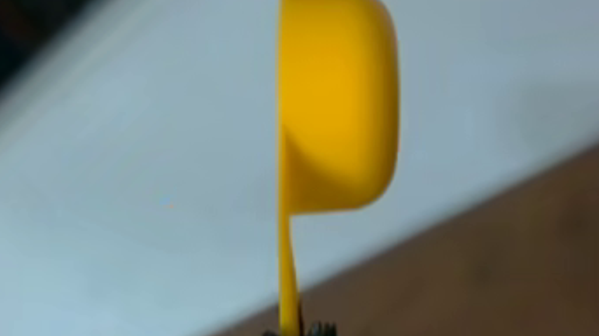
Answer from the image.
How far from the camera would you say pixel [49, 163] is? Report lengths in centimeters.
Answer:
58.1 cm
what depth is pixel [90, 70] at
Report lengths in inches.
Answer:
20.5 in
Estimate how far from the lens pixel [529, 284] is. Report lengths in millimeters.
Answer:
496 mm
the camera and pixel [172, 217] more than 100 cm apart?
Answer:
no
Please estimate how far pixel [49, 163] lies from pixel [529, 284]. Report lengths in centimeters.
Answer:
47.9 cm
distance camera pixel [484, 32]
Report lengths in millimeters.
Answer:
489 mm
